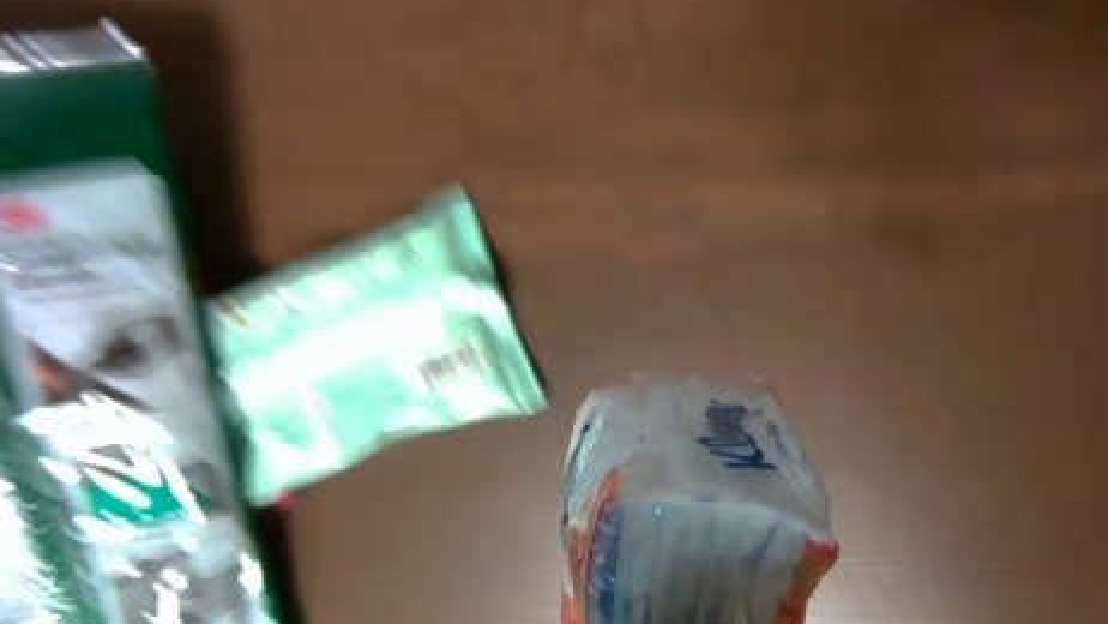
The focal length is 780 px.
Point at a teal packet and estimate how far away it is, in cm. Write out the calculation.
Pixel: (370, 351)
Edge pixels: (228, 389), (503, 296)
Size in pixels = sqrt((503 - 228)^2 + (389 - 296)^2) = 290 px
Physical size ≈ 11.8 cm
Depth = focal length * physical size / size in pixels = 780 * 11.8 / 290 = 31.7 cm
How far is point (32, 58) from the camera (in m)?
0.27
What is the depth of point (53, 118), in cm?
27.5
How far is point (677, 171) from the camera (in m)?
0.29
